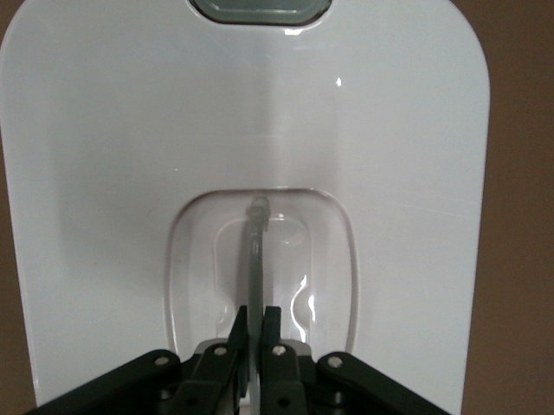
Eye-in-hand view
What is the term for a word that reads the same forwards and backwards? Such a word is called a palindrome.
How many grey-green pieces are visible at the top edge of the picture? Only one piece.
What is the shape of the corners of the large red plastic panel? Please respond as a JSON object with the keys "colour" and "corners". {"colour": "white, not red", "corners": "rounded"}
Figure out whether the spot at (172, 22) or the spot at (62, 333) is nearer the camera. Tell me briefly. the spot at (172, 22)
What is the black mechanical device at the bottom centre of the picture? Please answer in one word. Gripper
